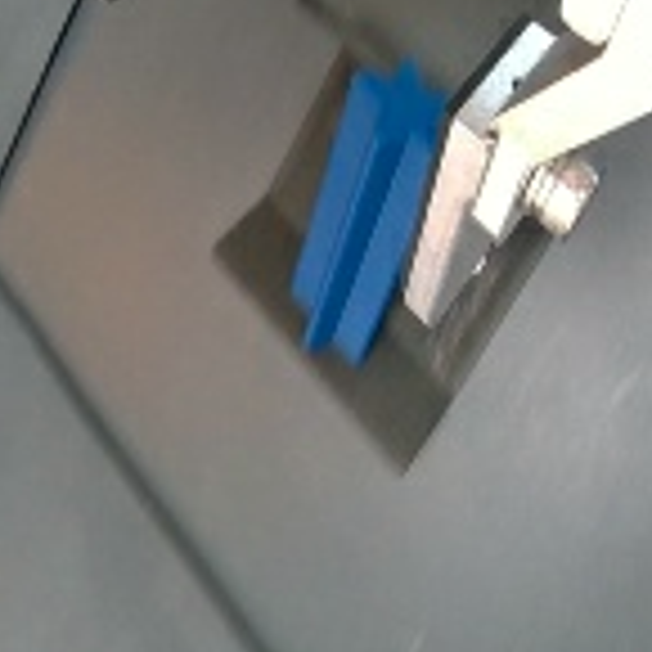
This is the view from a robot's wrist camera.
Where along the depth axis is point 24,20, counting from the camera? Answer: About 15.3 inches.
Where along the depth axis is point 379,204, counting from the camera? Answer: About 10.9 inches.
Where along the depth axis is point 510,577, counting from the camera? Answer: About 13.5 inches.
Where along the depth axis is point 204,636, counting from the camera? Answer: About 14.8 inches.
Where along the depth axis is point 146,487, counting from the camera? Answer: About 16.0 inches.
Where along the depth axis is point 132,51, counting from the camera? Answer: About 15.3 inches.
